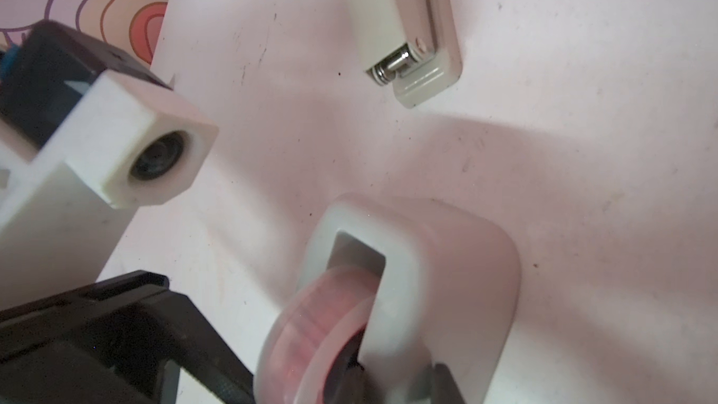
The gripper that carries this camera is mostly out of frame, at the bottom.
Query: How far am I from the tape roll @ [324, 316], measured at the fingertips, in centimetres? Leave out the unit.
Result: 3.0
